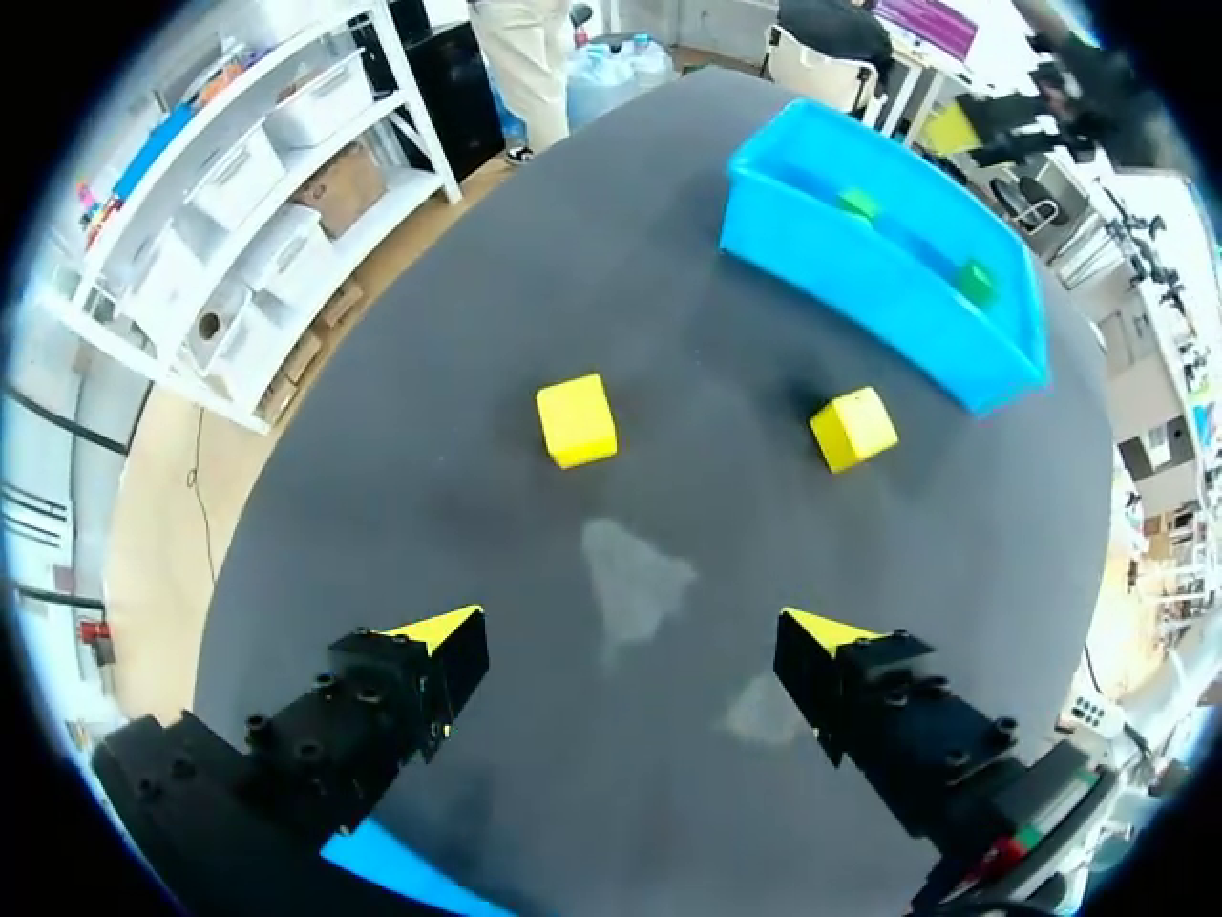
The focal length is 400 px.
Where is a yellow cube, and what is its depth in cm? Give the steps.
Position in the image: (575, 411)
Endpoints: (542, 431), (610, 413)
Size in the image = √((610 - 542)² + (431 - 413)²) = 70 px
True size ≈ 3.2 cm
Distance from the camera = focal length × true size / size in the image = 400 × 3.2 / 70 = 18.3 cm
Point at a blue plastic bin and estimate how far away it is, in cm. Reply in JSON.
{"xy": [884, 266], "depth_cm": 16.7}
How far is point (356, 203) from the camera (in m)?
0.930
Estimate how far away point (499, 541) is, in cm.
19.5
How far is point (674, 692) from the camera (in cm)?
17.6
